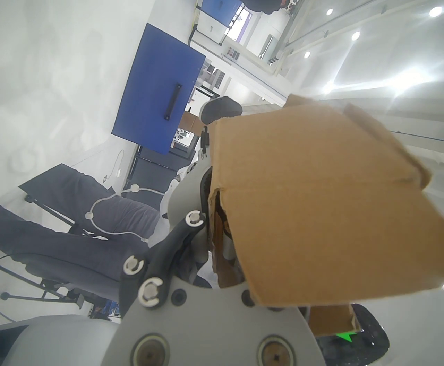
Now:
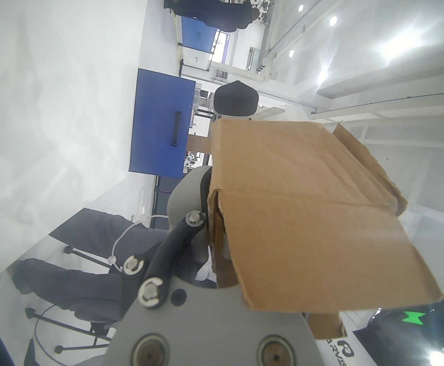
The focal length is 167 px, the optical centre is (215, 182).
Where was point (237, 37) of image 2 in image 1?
[258, 19]
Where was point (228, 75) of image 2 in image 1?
[239, 57]
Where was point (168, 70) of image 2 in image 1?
[178, 32]
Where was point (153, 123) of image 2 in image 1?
[149, 89]
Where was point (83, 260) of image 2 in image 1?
[44, 212]
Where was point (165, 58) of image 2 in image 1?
[179, 17]
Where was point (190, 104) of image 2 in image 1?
[193, 80]
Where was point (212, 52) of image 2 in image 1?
[230, 26]
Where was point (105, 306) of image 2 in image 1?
[60, 266]
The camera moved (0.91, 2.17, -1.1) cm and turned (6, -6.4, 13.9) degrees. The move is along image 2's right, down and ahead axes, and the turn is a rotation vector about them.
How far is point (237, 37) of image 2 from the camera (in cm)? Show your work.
Match in image 1: (258, 19)
Lens distortion: too large to triangulate
Depth ≈ 557.6 cm
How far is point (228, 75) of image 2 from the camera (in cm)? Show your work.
Match in image 1: (239, 57)
Lens distortion: too large to triangulate
Depth ≈ 604.6 cm
